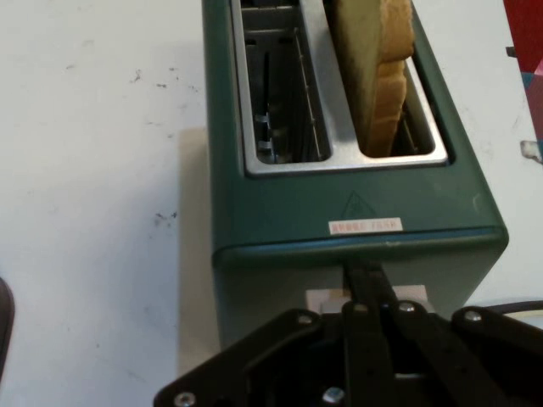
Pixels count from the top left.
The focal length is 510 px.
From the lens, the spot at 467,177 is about 22.8cm away.
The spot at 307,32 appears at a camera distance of 28.6cm.
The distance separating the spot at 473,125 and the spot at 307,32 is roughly 24.0cm.
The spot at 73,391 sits 32.5cm from the camera.
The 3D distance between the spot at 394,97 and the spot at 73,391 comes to 26.2cm.
